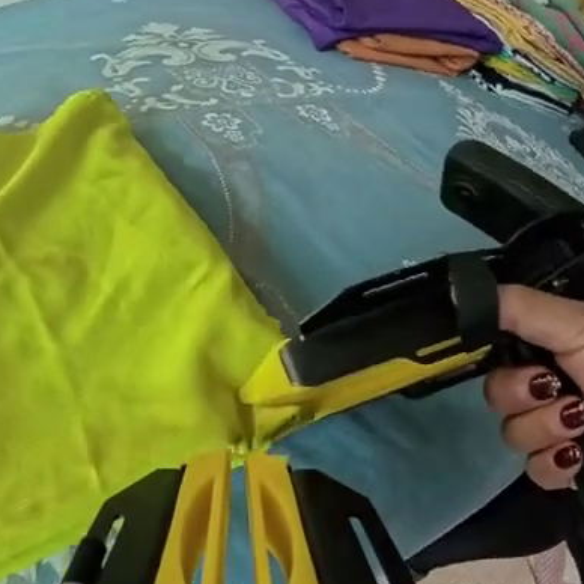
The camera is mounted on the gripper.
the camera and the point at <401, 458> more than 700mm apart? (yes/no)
No
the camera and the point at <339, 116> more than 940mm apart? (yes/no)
No
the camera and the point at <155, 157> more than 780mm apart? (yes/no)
No
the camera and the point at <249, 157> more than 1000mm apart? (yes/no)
No
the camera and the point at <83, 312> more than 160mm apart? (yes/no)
Yes
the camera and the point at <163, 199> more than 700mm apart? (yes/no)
No
